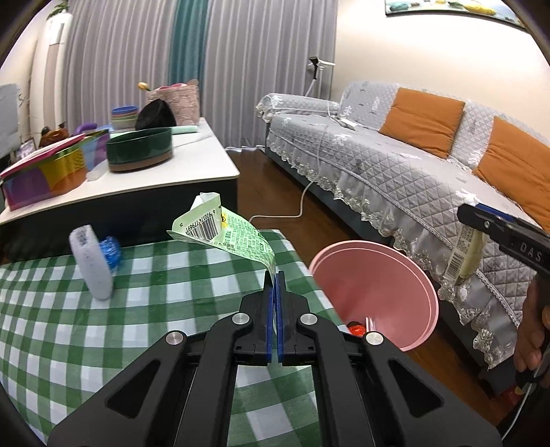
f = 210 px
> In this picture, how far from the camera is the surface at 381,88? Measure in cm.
Approximately 123.7 cm.
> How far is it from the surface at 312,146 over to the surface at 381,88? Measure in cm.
Approximately 92.4 cm.
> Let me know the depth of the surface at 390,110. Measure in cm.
Approximately 107.6 cm.
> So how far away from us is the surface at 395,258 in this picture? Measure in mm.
Approximately 391 mm.
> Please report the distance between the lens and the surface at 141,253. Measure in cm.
Approximately 27.8 cm.
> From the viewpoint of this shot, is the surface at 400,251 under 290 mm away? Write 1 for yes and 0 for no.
0
